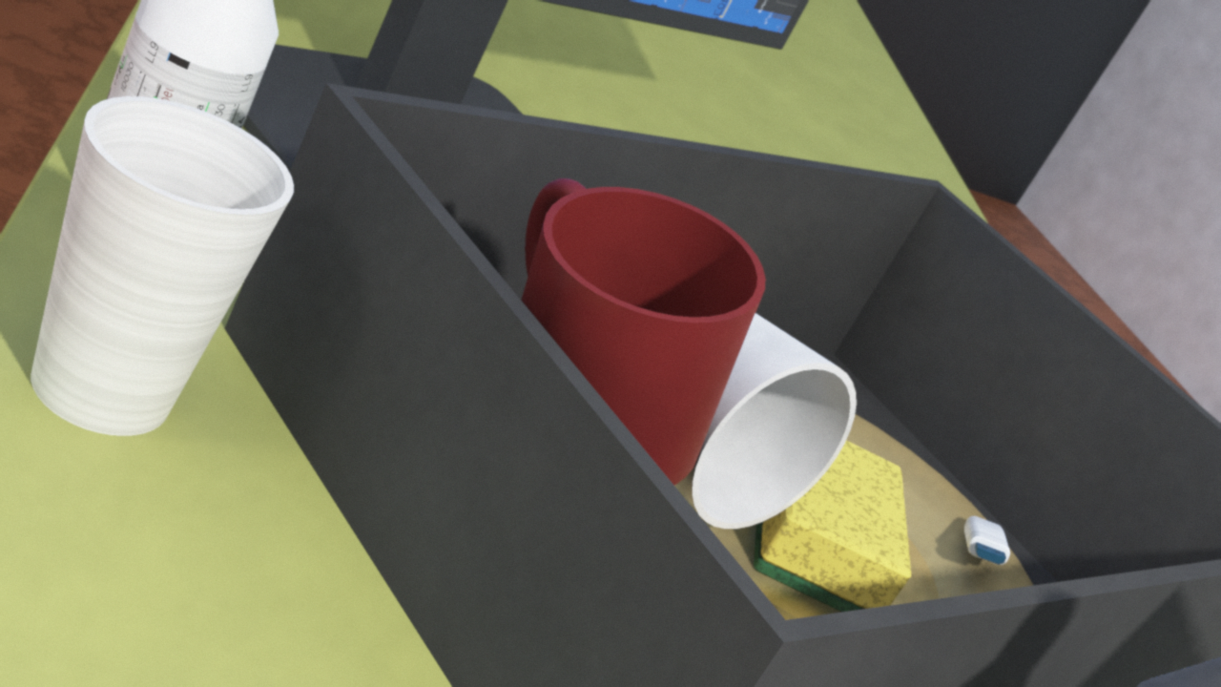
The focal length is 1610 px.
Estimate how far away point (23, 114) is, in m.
2.298
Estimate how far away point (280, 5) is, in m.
1.006
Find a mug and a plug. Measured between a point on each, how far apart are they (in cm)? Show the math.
Mug: pixel (653, 273), depth ≈ 61.7 cm
Plug: pixel (986, 540), depth ≈ 75.9 cm
Offset in the image plane ≈ 20.0 cm
Depth offset = 75.9 − 61.7 = 14.2 cm
Distance = √(offset in the image plane² + depth offset²) = √(20.0² + 14.2²) = 24.5 cm
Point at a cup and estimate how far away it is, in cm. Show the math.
Position in the image: (150, 258)
Opposite edges: (129, 434), (198, 110)
Apparent size = √((198 − 129)² + (434 − 110)²) = 331 px
Real size ≈ 12.1 cm
Depth = focal length × real size / apparent size = 1610 × 12.1 / 331 = 58.9 cm
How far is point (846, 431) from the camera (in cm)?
68.2
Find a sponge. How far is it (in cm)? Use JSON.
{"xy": [841, 535], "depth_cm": 68.7}
